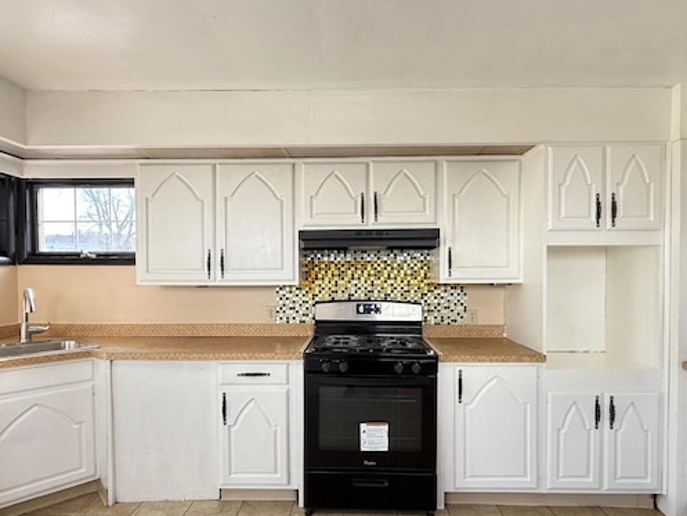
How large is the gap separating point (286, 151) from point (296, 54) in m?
0.65

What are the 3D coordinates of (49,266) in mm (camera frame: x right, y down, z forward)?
(-2032, 62, 3137)

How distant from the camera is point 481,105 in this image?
2528 mm

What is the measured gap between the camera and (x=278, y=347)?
8.70 feet

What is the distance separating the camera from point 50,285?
10.3 ft

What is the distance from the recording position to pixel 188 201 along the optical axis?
2.82 meters

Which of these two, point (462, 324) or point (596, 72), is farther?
point (462, 324)

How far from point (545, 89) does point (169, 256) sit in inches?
94.3

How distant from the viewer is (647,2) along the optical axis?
1.74 m

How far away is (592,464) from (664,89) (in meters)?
2.07

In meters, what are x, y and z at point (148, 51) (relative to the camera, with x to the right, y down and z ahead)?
(-0.90, -0.95, 2.15)

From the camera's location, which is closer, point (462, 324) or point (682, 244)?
point (682, 244)

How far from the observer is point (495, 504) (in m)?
2.48

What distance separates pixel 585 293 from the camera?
2.94 meters

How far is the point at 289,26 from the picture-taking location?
75.6 inches

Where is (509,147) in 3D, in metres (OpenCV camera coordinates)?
(0.96, -0.63, 2.63)

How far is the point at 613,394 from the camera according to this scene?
2.40m

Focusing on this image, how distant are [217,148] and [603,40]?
78.5 inches

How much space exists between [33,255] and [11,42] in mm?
1558

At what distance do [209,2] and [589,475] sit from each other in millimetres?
2906

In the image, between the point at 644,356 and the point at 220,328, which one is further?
the point at 220,328
